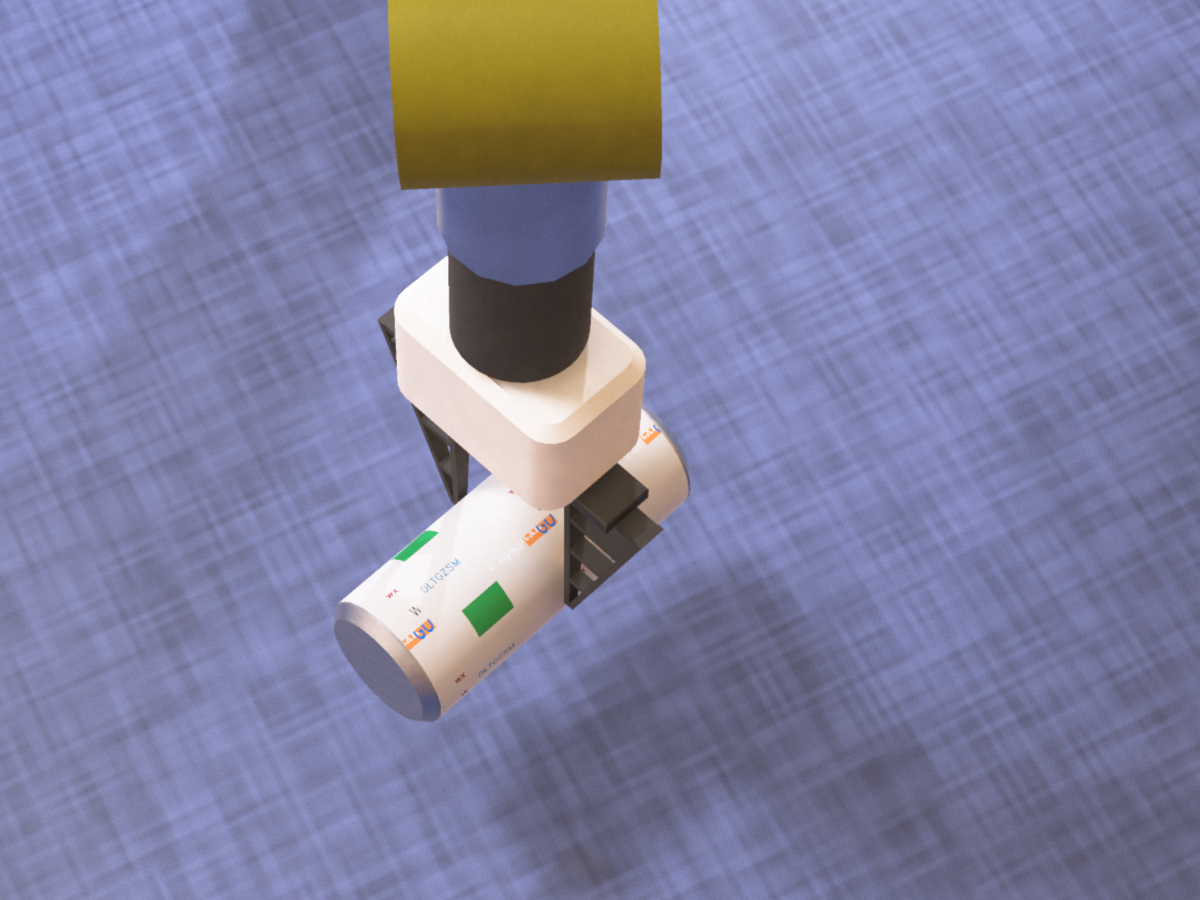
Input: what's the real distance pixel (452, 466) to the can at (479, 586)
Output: 4.6 centimetres
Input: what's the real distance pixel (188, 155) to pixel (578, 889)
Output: 36.7 centimetres
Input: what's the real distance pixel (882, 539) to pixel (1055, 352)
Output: 11.3 centimetres
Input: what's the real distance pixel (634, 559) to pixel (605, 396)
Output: 25.4 centimetres
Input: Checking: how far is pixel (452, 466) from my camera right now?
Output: 98.6 centimetres
